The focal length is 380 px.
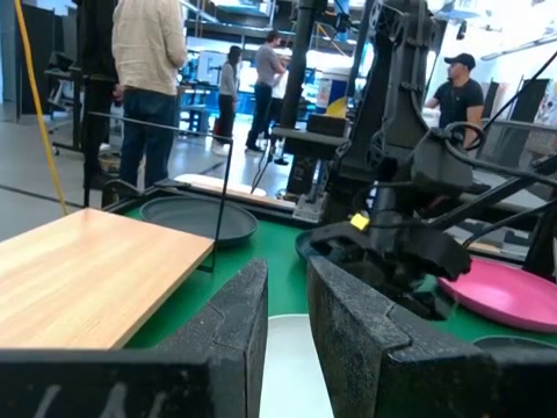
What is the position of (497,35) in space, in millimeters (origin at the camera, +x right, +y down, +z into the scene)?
(2674, -2128, 4789)

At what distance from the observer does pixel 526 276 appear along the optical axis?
2.081 ft

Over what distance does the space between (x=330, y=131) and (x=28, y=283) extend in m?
0.907

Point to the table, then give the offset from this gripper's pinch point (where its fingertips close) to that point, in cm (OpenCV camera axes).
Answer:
(52, 267), offset (-24.3, 4.2, 27.2)

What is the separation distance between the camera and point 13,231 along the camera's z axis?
2.255 metres

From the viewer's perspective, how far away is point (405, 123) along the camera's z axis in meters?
0.504

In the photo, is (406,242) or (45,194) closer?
(406,242)

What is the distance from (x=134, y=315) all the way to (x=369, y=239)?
26.6 cm

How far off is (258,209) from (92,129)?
2.674 metres

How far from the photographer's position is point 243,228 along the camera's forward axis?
643mm

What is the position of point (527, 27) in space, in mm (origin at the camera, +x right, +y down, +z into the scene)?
(2950, -2158, 4667)

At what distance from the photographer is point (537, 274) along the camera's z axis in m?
0.688

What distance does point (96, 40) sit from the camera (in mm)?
2487

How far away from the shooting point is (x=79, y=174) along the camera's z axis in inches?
135.18

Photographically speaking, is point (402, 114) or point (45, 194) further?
point (45, 194)

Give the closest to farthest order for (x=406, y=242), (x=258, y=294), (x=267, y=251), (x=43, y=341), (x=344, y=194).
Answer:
1. (x=258, y=294)
2. (x=43, y=341)
3. (x=406, y=242)
4. (x=267, y=251)
5. (x=344, y=194)

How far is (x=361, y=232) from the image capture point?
447 mm

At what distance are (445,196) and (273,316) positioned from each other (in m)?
0.231
